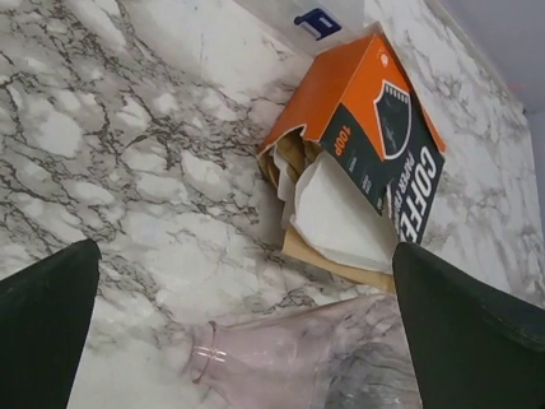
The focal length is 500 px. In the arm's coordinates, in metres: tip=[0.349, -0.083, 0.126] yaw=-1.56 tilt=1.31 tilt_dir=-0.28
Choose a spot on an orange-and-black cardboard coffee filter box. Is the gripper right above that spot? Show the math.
Orange-and-black cardboard coffee filter box: pixel (355, 110)
Going straight down, the gripper lands at: (65, 284)
Gap right in the picture ≈ 0.156 m
Gap up in the picture ≈ 0.124 m
Picture right, in the arm's axes = (cos(yaw), sin(yaw)) = (cos(-1.56), sin(-1.56)) = (0.011, -1.000)
Picture up, in the arm's axes = (-sin(yaw), cos(yaw)) = (1.000, 0.011)
Move = gap right × picture right + gap up × picture up = 0.156 × (0.011, -1.000) + 0.124 × (1.000, 0.011) = (0.126, -0.155) m
New position = tip + move = (0.349, -0.083) + (0.126, -0.155) = (0.475, -0.238) m
Length of the move = √(0.126² + (-0.155)²) = 0.200 m
Lined up (within 0.02 m)? 0.200 ≥ 0.02, so no
